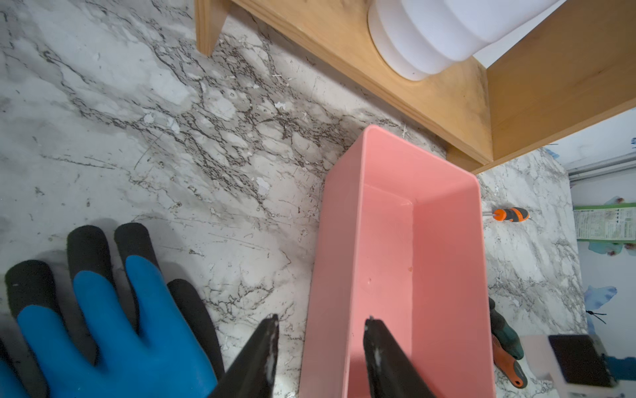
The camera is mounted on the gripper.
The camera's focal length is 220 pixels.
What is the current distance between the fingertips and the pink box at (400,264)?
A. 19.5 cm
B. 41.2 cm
A. 19.5 cm
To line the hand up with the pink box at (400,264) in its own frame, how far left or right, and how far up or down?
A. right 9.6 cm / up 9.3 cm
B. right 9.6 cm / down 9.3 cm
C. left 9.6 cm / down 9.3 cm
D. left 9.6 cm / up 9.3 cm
B. right 9.6 cm / down 9.3 cm
